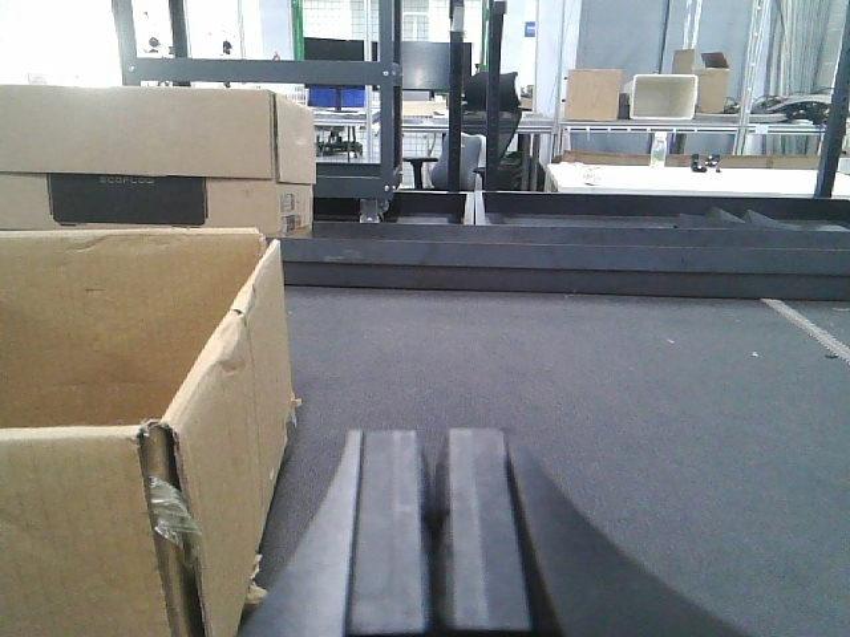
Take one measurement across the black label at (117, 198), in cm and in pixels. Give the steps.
Actual size ≈ 23.9 cm
Opposite edges: (50, 198), (204, 200)
Apparent size = sqrt((204 - 50)^2 + (200 - 198)^2) = 154 px
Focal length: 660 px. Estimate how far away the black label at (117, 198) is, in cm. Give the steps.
Depth = focal length * actual size / apparent size = 660 * 23.9 / 154 = 102.4 cm
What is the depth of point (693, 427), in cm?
64.0
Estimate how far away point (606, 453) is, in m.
0.599
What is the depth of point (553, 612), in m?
0.066
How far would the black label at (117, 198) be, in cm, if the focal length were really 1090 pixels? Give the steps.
Depth = focal length * actual size / apparent size = 1090 * 23.9 / 154 = 169.2 cm
